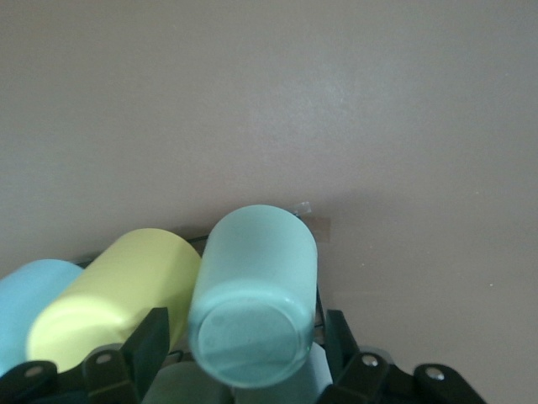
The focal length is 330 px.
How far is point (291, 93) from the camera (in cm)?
28.0
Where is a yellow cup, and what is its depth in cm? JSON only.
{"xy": [117, 294], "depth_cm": 14.7}
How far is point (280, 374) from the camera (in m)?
0.142
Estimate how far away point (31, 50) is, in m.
0.281
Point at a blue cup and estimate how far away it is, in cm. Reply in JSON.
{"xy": [33, 290], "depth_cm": 18.6}
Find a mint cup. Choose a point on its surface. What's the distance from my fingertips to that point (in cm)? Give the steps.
Where the fingertips would meet: at (249, 321), depth ≈ 16.4 cm
Mint cup: at (257, 278), depth ≈ 14.0 cm
Forward = object depth - fingertip depth = 14.0 - 16.4 = -2.4 cm
Right of the fingertips ≈ 0.5 cm
Down from the fingertips ≈ -2.7 cm
Straight-line distance = √(forward² + right² + down²) = √((-2.4)² + 0.5² + (-2.7)²) = 3.6 cm
